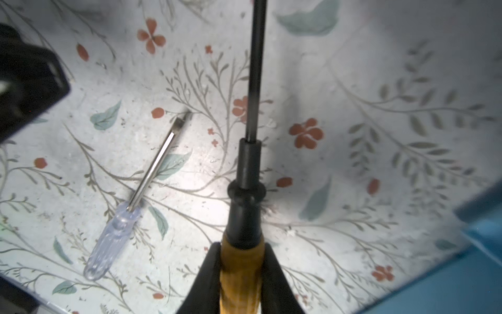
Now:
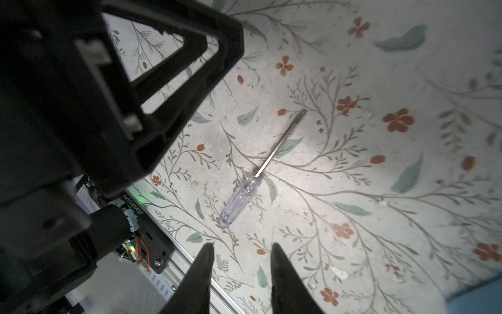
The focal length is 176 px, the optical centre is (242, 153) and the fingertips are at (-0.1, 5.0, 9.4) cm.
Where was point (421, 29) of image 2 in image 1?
[333, 5]
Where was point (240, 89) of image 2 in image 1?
[86, 69]
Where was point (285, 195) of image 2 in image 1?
[178, 228]
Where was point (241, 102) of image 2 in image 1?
[92, 92]
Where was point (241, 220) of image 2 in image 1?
[126, 262]
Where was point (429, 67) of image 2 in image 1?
[341, 63]
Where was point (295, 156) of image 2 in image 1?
[184, 177]
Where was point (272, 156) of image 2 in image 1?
[150, 179]
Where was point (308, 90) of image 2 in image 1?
[191, 82]
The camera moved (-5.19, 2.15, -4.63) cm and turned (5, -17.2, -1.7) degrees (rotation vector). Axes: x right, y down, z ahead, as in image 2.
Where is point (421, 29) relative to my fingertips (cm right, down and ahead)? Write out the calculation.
Match in image 1: (333, 5)
Lens distortion: small, but non-square pixels can throw off triangulation
Depth ~ 11.3 cm
Right of the camera ~ 11.6 cm
Down from the camera ~ -7.4 cm
Offset = (right, down, depth) - fingertips = (11.6, -7.4, 11.3) - (-0.1, 5.0, 9.4) = (11.7, -12.4, 1.9) cm
Is that point where the fingertips would close? no
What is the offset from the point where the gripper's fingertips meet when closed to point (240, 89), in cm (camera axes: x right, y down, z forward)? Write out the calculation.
Match in image 1: (86, 69)
Lens distortion: small
With the camera's turn undone = (86, 69) rotated by (-5, 17.2, 1.7) degrees = (167, 97)
Shift in x = 167 - 240 = -73 px
Pixels from centre = 167 - 242 = -75 px
Depth = (focal length * move right - pixels from centre * move ahead) / shift = (176 * (-5.19) - (-75) * (-4.63)) / (-73) = (-913.44 - 347.25) / (-73) = -1260.69 / (-73) = 17.3 cm
Right of the camera ~ -0.2 cm
Down from the camera ~ -5.9 cm
Offset = (right, down, depth) - fingertips = (-0.2, -5.9, 17.3) - (-0.1, 5.0, 9.4) = (-0.1, -10.9, 7.9) cm
Is that point where the fingertips would close? no
